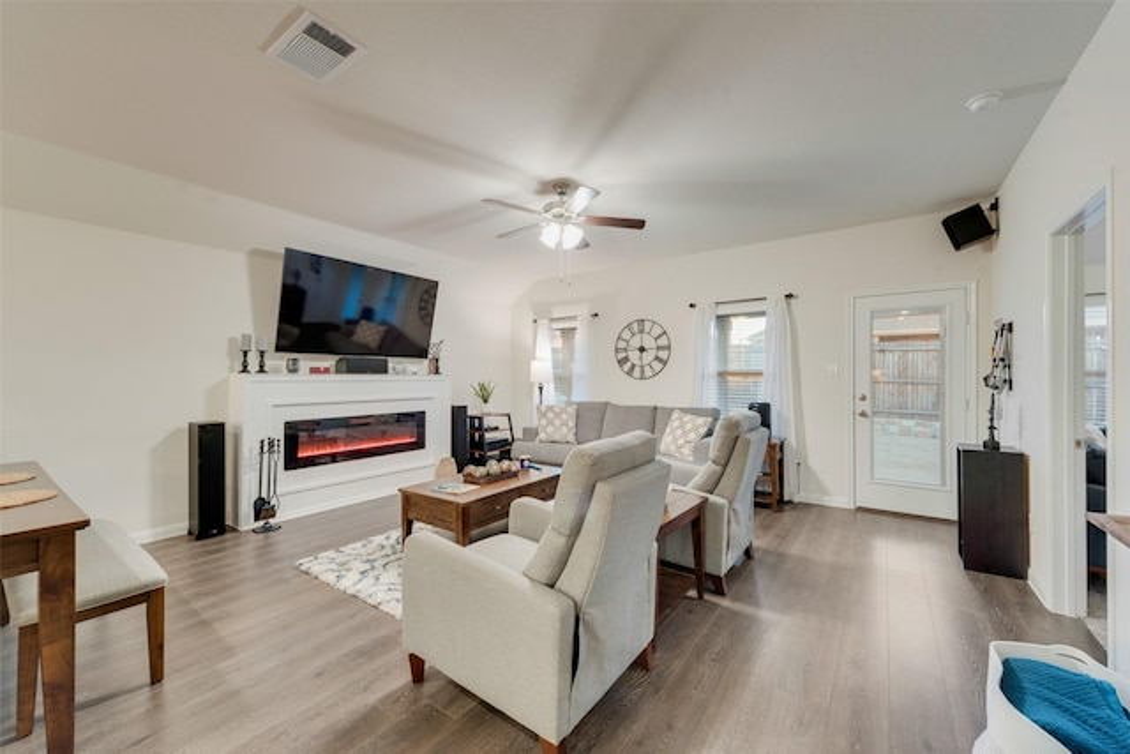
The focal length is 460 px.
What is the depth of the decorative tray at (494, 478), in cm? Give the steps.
Opposite edges: (462, 477), (518, 475)
True size ≈ 40.0 cm
Size in the image = √((518 − 462)² + (477 − 475)²) = 56 px
Depth = focal length × true size ÷ size in the image = 460 × 40.0 ÷ 56 = 328.6 cm
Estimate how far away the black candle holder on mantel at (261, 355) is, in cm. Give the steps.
Opposite edges: (261, 338), (261, 373)
True size ≈ 31.5 cm
Size in the image = 373 − 338 = 35 px
Depth = focal length × true size ÷ size in the image = 460 × 31.5 ÷ 35 = 414.0 cm
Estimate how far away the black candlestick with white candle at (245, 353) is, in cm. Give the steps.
Opposite edges: (246, 333), (243, 373)
True size ≈ 34.4 cm
Size in the image = √((246 − 243)² + (373 − 333)²) = 40 px
Depth = focal length × true size ÷ size in the image = 460 × 34.4 ÷ 40 = 395.6 cm
